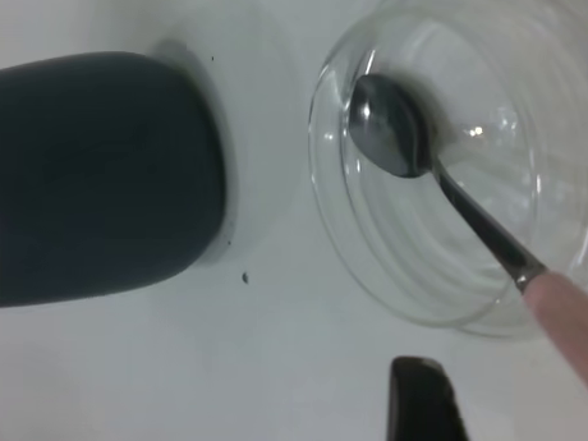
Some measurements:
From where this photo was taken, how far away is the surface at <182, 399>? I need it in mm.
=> 368 millimetres
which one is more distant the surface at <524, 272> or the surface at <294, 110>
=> the surface at <294, 110>
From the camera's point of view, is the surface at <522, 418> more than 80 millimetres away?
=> yes
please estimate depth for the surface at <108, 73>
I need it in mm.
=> 277 millimetres
